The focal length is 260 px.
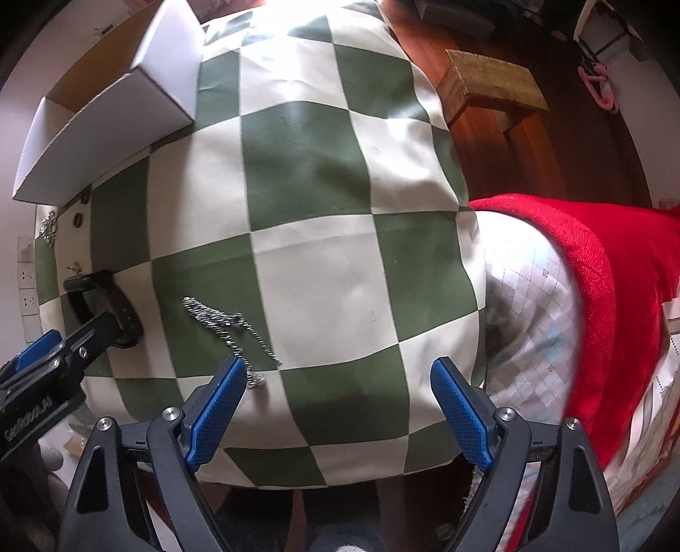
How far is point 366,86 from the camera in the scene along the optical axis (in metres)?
0.155

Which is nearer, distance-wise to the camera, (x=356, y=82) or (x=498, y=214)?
(x=356, y=82)

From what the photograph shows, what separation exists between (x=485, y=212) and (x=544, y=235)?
0.075 m

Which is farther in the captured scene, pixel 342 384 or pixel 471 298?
pixel 471 298

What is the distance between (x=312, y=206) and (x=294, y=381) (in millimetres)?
99

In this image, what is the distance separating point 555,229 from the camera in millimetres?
171

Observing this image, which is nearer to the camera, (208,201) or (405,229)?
(208,201)

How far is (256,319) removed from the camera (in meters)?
0.142

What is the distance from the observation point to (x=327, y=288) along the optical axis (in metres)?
0.142

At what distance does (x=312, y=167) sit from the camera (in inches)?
5.33

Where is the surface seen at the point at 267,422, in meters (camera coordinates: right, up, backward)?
(-0.046, -0.087, -0.151)

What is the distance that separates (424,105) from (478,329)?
0.629 ft

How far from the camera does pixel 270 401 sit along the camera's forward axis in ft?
0.480

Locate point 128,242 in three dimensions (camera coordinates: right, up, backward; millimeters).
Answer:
(-147, 33, -138)

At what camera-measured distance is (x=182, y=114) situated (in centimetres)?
11.8

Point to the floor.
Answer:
[548, 139]

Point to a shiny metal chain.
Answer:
(224, 327)

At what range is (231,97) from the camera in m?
0.131

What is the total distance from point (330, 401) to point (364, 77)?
9.20 inches
